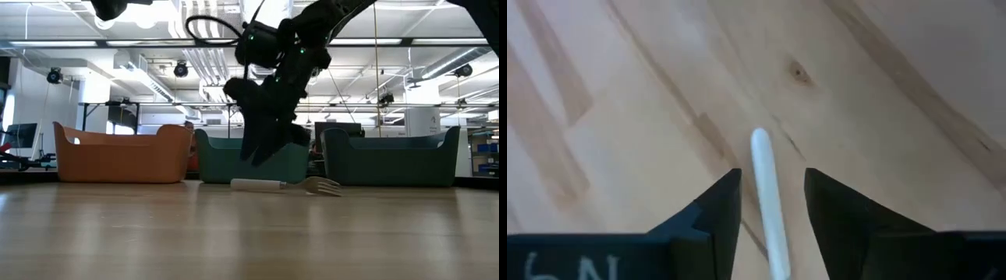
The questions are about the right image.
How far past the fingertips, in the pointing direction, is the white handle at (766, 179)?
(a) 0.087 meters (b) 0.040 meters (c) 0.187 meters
(b) 0.040 meters
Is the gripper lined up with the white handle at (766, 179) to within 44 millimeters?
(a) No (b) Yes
(b) Yes
